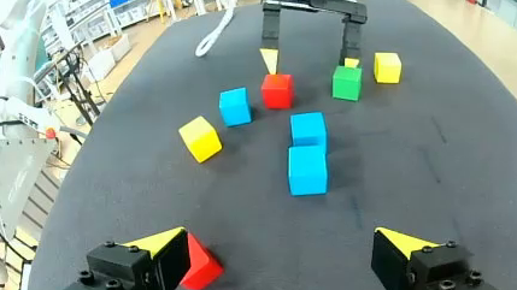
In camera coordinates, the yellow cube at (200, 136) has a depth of 23.9 cm.
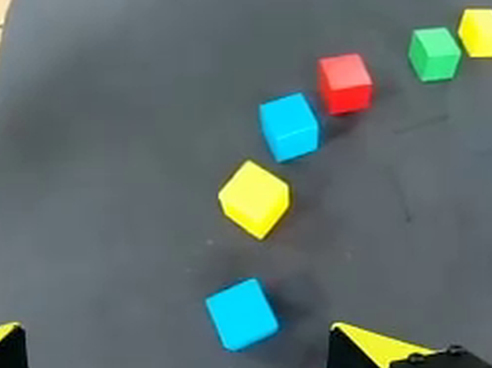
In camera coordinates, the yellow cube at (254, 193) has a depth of 24.1 cm.
